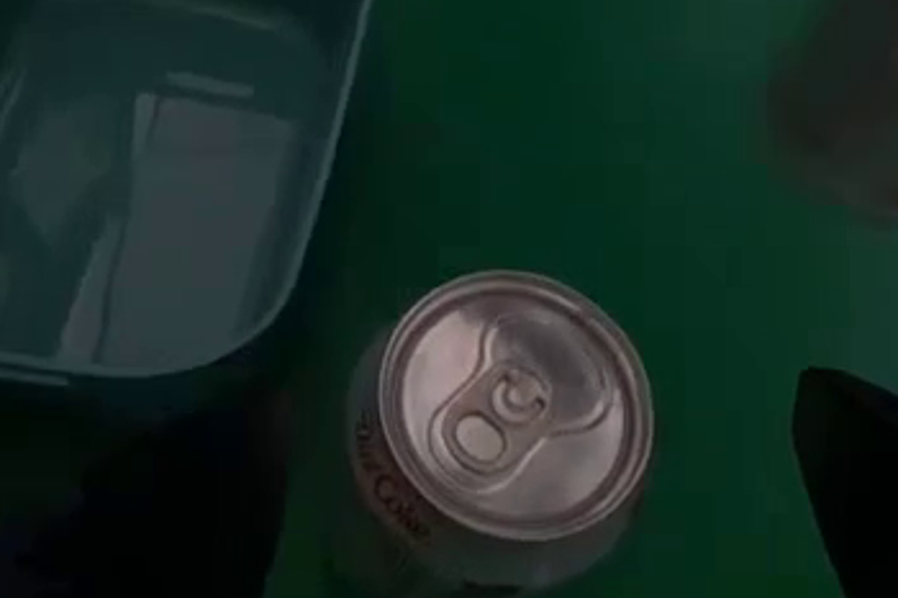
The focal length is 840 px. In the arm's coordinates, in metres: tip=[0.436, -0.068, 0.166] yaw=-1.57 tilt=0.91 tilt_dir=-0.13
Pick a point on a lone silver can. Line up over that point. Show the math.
Lone silver can: at (496, 437)
Going straight down, the gripper lands at: (450, 501)
Error right in the picture ≈ 0.009 m
Error up in the picture ≈ 0.012 m
Picture right, in the arm's axes = (cos(yaw), sin(yaw)) = (cos(-1.57), sin(-1.57)) = (0.001, -1.000)
Picture up, in the arm's axes = (-sin(yaw), cos(yaw)) = (1.000, 0.001)
Move = error right × picture right + error up × picture up = 0.009 × (0.001, -1.000) + 0.012 × (1.000, 0.001) = (0.012, -0.009) m
Goal = tip + move = (0.436, -0.068) + (0.012, -0.009) = (0.448, -0.077) m
Length of the move = √(0.012² + (-0.009)²) = 0.015 m
Lined up already (within 0.02 m)? 0.015 < 0.02, so yes
